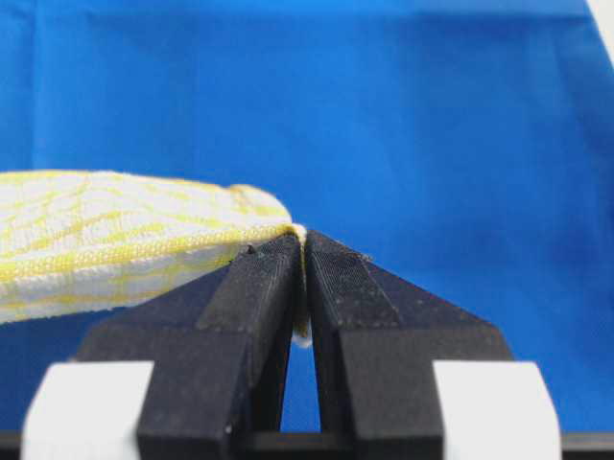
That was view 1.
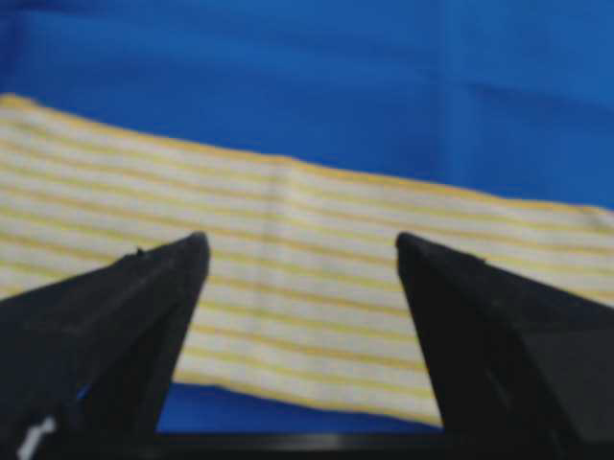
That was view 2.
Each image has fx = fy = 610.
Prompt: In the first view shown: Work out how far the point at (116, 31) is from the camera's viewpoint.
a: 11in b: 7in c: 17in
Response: a

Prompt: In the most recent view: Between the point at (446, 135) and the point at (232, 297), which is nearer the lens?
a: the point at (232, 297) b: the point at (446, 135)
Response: a

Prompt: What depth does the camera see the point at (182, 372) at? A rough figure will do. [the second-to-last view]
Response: 3in.

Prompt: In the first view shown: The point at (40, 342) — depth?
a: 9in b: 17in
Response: a

